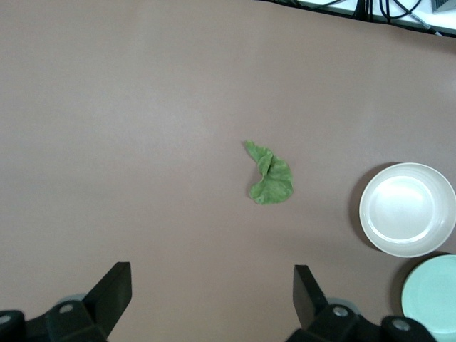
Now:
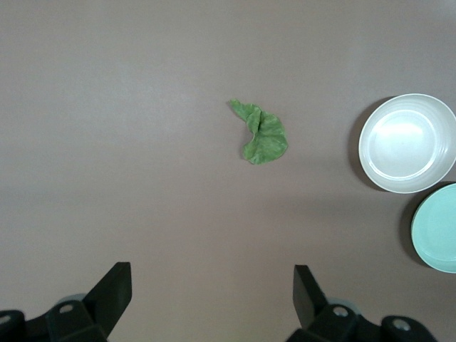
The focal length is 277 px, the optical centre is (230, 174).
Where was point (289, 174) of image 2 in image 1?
[290, 219]
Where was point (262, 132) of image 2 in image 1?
[271, 175]
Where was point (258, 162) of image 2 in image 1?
[262, 203]
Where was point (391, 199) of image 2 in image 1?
[385, 259]
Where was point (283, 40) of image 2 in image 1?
[303, 95]
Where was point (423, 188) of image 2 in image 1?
[418, 254]
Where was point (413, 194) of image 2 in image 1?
[407, 259]
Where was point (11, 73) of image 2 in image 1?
[51, 83]
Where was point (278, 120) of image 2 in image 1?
[287, 166]
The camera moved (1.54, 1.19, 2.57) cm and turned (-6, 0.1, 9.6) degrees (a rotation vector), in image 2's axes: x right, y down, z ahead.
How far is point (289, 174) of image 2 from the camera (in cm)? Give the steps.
Same point in image 1: (290, 219)
Lens distortion: small
With the camera's turn undone = (290, 219) rotated by (6, -0.1, -9.6) degrees = (293, 179)
Parallax in y = 179 - 174 = 5 px, too small to triangulate
Depth ≈ 58.2 cm
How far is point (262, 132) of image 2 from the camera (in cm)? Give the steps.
Same point in image 1: (271, 175)
Lens distortion: small
With the camera's turn undone = (271, 175) rotated by (6, -0.1, -9.6) degrees = (268, 139)
Parallax in y = 139 - 132 = 7 px, too small to triangulate
Depth ≈ 56.5 cm
